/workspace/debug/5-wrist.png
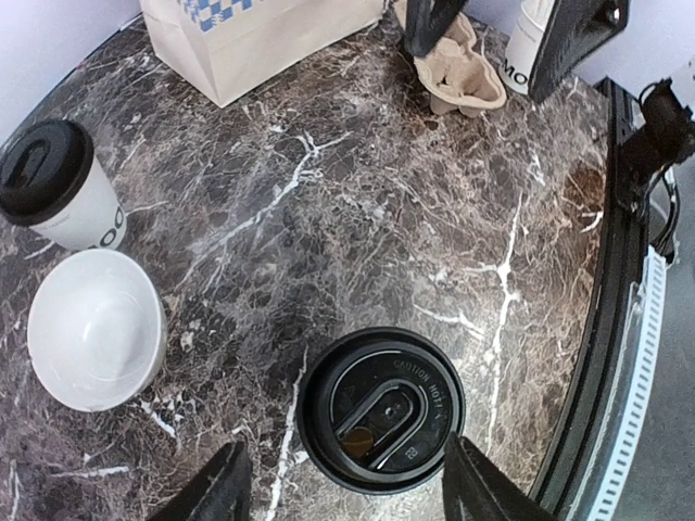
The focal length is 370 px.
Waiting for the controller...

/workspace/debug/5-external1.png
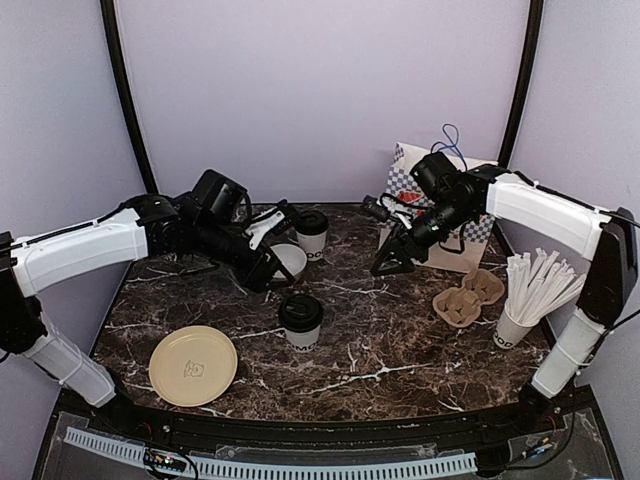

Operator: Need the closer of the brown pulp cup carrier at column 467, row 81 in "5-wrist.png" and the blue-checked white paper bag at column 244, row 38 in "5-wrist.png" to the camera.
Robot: The blue-checked white paper bag.
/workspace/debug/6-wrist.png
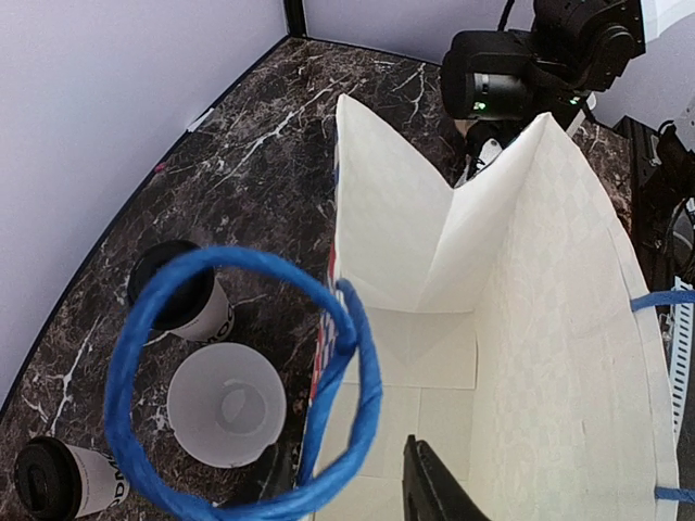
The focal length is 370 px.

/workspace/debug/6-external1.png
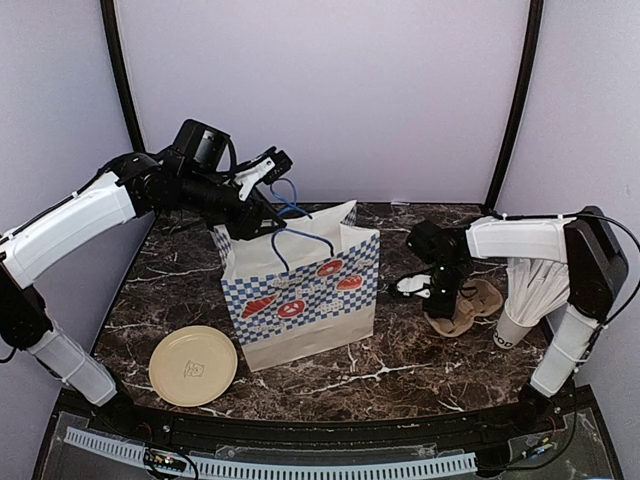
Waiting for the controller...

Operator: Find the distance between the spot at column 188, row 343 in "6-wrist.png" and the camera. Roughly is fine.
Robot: 40 cm.
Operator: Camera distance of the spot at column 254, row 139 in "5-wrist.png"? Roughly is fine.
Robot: 36 cm.
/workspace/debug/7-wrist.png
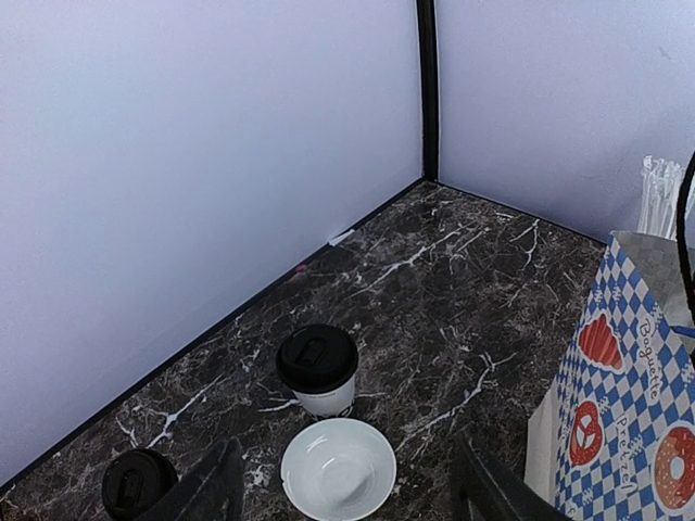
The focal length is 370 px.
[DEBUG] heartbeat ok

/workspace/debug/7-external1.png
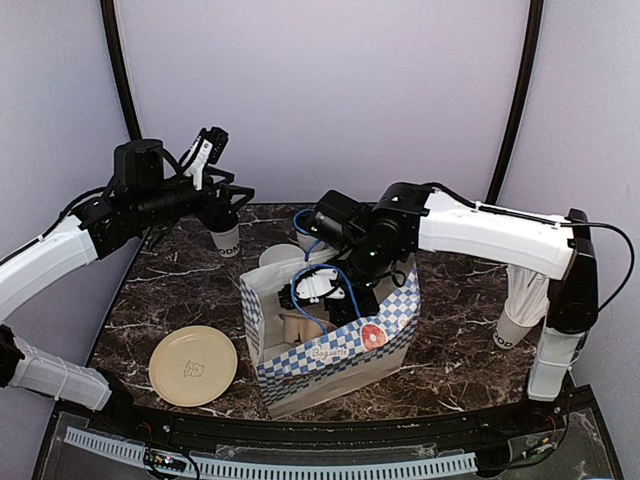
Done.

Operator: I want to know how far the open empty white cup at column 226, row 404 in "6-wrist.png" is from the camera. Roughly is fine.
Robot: 35 cm.
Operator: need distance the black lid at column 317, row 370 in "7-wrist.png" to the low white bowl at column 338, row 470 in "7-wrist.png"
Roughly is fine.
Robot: 13 cm.
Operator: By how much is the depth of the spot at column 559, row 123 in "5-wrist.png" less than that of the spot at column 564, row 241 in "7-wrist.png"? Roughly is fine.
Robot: 22 cm.
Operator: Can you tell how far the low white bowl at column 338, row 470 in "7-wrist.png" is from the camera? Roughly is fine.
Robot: 37 cm.
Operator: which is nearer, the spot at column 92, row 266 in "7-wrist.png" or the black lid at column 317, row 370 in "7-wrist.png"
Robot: The black lid at column 317, row 370 in "7-wrist.png".
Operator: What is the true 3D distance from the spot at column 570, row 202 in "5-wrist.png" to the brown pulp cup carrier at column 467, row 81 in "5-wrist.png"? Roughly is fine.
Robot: 19 cm.
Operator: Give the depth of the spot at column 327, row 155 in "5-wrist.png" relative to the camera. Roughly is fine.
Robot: 36 cm.
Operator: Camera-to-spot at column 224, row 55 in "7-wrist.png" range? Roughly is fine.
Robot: 45 cm.
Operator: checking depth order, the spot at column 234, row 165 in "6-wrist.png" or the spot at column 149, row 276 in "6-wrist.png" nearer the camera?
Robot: The spot at column 149, row 276 in "6-wrist.png".
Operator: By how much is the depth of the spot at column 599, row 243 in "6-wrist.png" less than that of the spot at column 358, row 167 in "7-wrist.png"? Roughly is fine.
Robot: 59 cm.
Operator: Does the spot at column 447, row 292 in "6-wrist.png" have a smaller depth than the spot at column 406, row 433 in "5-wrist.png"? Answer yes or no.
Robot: No.
